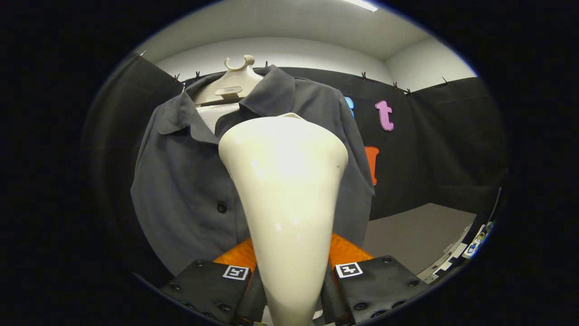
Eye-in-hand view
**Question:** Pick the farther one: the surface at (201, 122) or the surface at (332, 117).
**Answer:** surface at (332, 117)

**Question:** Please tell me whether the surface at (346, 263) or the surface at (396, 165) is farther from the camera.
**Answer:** surface at (396, 165)

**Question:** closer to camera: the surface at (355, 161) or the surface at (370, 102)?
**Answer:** surface at (355, 161)

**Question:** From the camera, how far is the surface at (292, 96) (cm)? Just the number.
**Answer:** 21.1

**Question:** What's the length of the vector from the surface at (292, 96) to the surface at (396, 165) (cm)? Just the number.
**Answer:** 114.6

